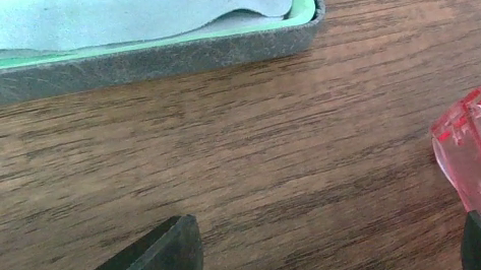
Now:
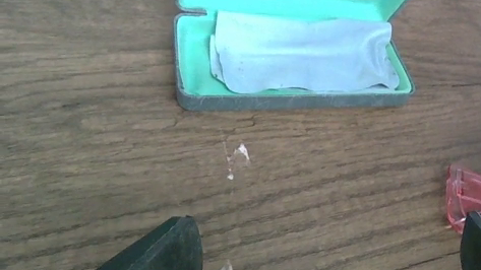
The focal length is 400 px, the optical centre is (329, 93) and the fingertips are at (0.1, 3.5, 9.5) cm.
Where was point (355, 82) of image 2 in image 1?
[176, 15]
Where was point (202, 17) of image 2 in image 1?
out of view
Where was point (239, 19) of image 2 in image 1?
out of view
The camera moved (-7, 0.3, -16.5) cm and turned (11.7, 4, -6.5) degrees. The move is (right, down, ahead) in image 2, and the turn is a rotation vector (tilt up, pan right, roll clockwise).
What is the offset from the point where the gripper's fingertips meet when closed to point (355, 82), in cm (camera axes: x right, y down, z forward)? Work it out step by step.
In image 1: (176, 15)
Lens distortion: small
Corrected for the turn = (176, 15) rotated by (-11.7, -4, 6.5) degrees = (152, 78)
Shift in x = 152 - 355 = -203 px
Pixels from centre = 152 - 329 = -177 px
Depth = (focal length * move right - pixels from centre * move ahead) / shift = (400 * (-7) - (-177) * (-16.5)) / (-203) = (-2800 - 2920.5) / (-203) = -5720.5 / (-203) = 28.2 cm
Right of the camera = (x - centre x) * depth / focal length = (355 - 329) * 28.2 / 400 = 1.8 cm
Down from the camera = (y - centre y) * depth / focal length = (82 - 93) * 28.2 / 400 = -0.8 cm
Offset = (right, down, depth) - fingertips = (1.8, -0.8, 28.2) - (0.1, 3.5, 9.5) = (1.7, -4.3, 18.7) cm
Between the fingers? no
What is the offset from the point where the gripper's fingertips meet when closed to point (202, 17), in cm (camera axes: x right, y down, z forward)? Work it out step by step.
In image 1: out of view, so can't triangulate
Depth: about 25.7 cm
Right of the camera = (x - centre x) * depth / focal length = (202 - 329) * 25.7 / 400 = -8.2 cm
Down from the camera = (y - centre y) * depth / focal length = (17 - 93) * 25.7 / 400 = -4.9 cm
Offset = (right, down, depth) - fingertips = (-8.2, -4.9, 25.7) - (0.1, 3.5, 9.5) = (-8.3, -8.4, 16.2) cm
Between the fingers? no
